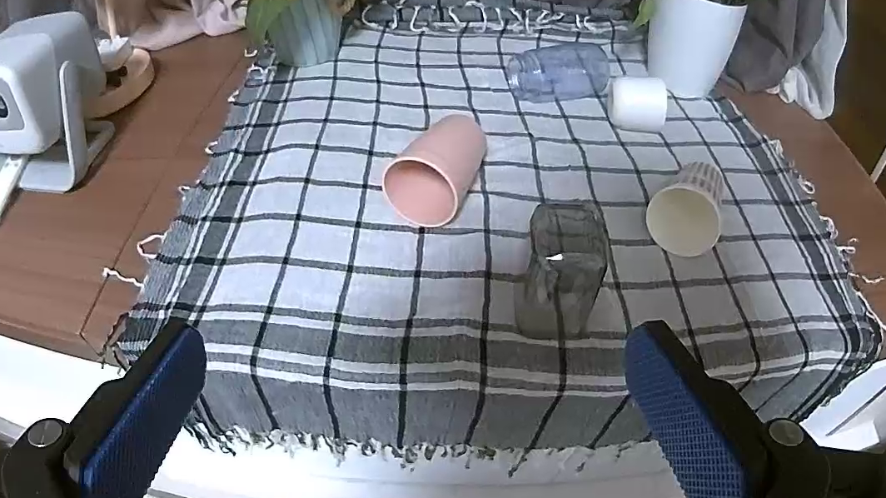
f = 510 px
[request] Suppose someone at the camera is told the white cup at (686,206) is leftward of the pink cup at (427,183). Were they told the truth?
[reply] No
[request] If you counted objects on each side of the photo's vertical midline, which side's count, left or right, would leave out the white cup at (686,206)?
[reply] Left
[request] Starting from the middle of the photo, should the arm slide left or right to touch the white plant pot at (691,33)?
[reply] Right
